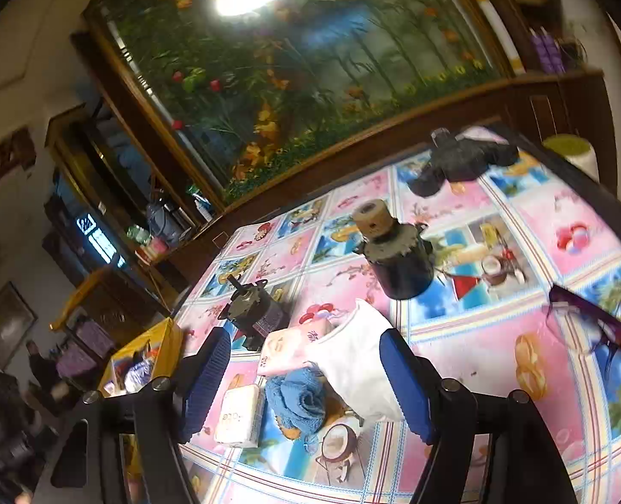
Of pixel (333, 151) and pixel (409, 315), the one in front from the camera's view is pixel (409, 315).
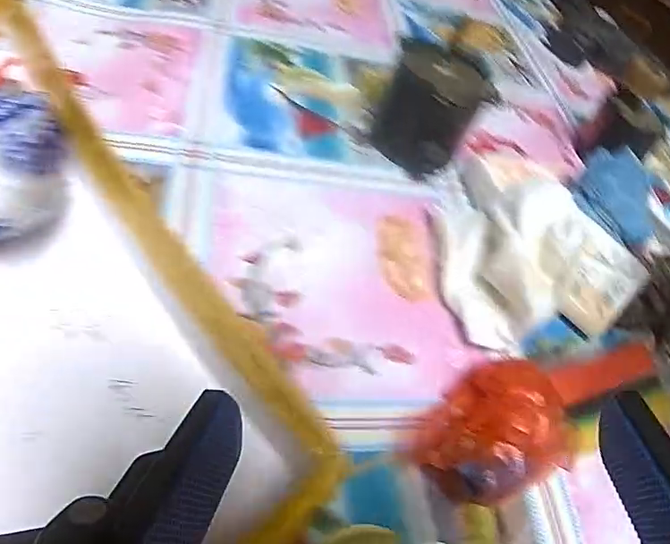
Of pixel (348, 480) and pixel (647, 498), the one in front from the camera's view is pixel (647, 498).
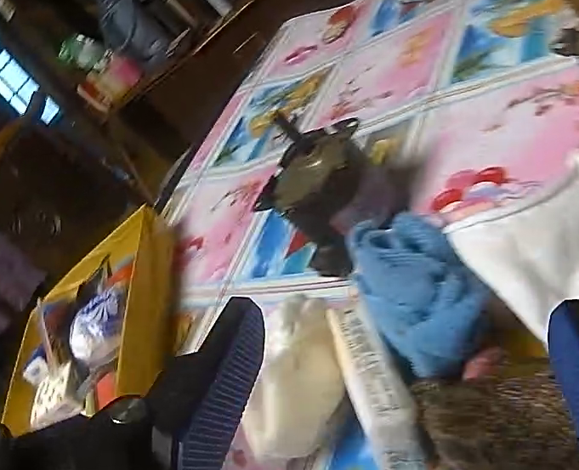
Of pixel (159, 297) and pixel (24, 89), the one in front from the camera's view is pixel (159, 297).
